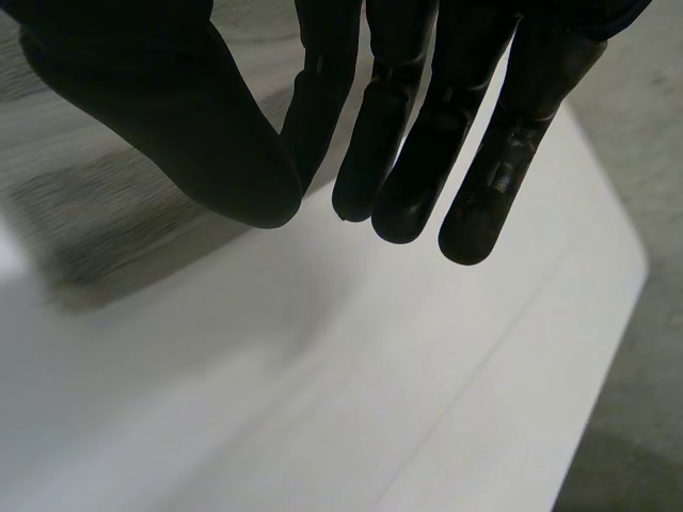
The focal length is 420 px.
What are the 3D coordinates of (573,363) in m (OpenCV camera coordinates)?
(0.235, 0.111, 0.416)

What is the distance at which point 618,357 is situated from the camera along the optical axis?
2.395 ft

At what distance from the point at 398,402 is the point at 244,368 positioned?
11.1 centimetres

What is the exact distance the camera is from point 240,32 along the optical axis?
0.28 m

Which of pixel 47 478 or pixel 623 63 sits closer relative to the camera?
pixel 47 478

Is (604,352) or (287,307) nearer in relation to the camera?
(287,307)

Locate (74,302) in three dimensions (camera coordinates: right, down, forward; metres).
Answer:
(-0.117, 0.022, 0.185)

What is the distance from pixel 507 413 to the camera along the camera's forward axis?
33.9 centimetres

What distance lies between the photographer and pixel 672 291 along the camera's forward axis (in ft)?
2.08

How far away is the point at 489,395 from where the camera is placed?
331 millimetres

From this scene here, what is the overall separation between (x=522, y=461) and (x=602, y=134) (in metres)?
0.50

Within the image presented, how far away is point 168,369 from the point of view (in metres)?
0.20

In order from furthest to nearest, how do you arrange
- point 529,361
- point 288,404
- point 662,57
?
point 662,57, point 529,361, point 288,404

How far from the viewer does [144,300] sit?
0.673 feet

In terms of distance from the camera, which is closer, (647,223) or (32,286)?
(32,286)

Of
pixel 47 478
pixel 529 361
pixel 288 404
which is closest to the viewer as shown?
pixel 47 478

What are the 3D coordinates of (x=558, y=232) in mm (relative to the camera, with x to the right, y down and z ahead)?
(250, -23, 473)

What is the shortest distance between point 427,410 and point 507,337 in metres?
0.11

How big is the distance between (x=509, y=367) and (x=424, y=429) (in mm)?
111

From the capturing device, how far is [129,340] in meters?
0.20

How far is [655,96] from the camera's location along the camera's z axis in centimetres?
55.5

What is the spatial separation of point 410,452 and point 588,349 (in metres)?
0.28

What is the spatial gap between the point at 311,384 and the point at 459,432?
13.1cm
